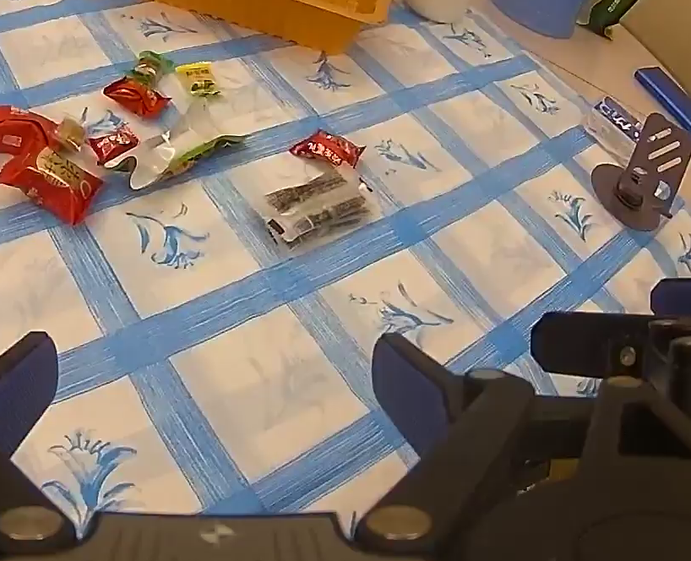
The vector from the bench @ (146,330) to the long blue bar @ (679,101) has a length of 0.75 m.
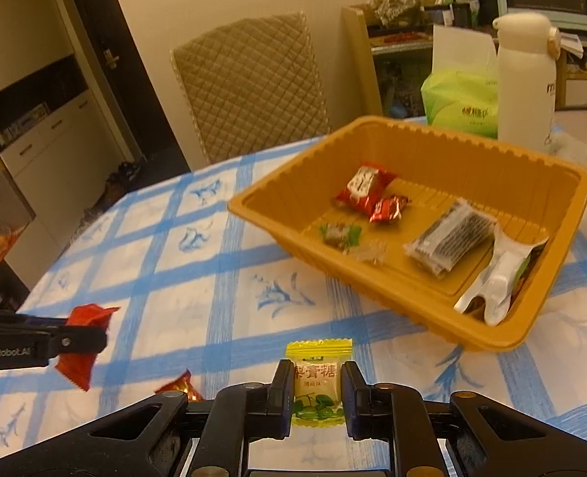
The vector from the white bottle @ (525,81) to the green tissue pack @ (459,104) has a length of 0.13 m.
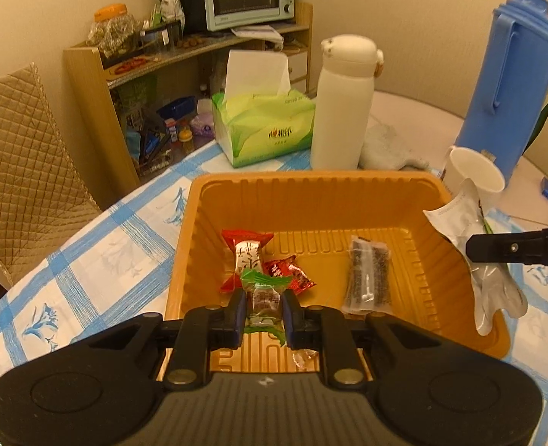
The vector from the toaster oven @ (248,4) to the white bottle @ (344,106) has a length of 0.87 m.
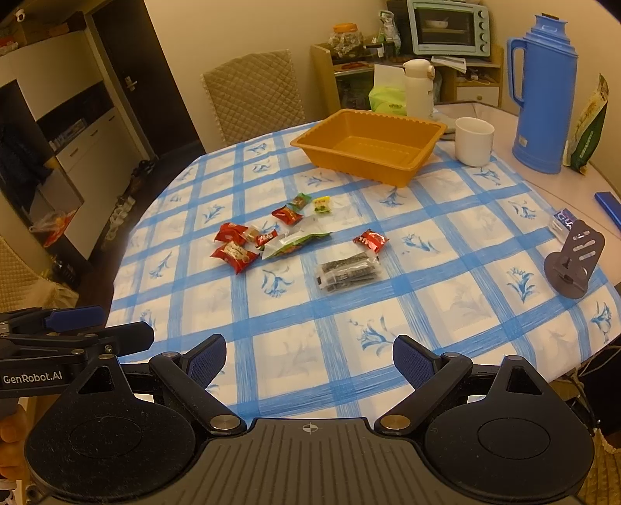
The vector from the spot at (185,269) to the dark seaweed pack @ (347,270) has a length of 0.29 m.
